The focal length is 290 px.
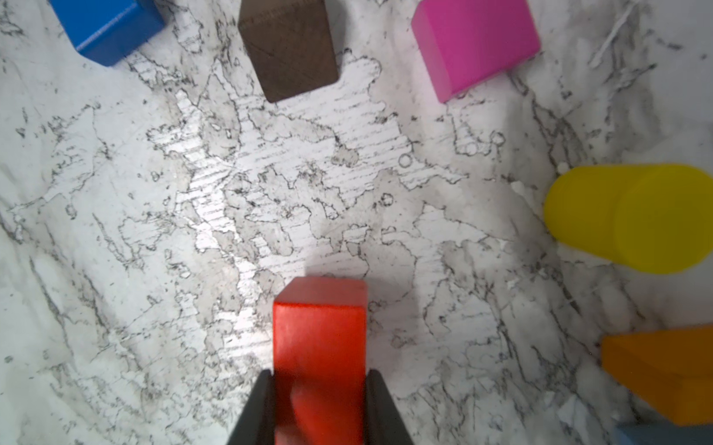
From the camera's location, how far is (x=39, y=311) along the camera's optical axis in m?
0.12

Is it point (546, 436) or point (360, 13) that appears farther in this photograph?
point (546, 436)

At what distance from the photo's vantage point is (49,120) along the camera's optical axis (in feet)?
0.36

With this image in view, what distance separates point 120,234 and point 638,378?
209mm

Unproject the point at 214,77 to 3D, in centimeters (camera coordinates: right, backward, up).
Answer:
(-5.7, -11.2, 5.5)

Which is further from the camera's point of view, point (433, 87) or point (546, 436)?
point (546, 436)

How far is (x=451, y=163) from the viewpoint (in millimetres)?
119

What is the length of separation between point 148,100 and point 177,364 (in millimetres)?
111

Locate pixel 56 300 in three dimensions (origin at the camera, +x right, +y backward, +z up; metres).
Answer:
(-0.142, -0.122, -0.035)

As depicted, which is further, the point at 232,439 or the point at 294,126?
the point at 294,126

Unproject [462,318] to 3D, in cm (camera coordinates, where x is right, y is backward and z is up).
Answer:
(4.3, -12.7, -3.7)

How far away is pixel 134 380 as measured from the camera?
0.13 metres

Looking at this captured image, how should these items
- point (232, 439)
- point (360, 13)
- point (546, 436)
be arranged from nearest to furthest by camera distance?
point (232, 439) < point (360, 13) < point (546, 436)

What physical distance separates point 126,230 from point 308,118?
3.65 inches

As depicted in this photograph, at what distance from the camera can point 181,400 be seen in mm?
130

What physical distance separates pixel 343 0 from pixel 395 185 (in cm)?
6.8

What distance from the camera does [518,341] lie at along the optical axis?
5.08 inches

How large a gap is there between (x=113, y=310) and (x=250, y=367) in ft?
0.23

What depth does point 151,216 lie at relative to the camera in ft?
0.39

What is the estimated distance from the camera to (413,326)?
0.417 feet

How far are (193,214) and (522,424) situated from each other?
165 millimetres

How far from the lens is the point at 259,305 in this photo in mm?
124

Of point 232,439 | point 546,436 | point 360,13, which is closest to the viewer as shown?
point 232,439
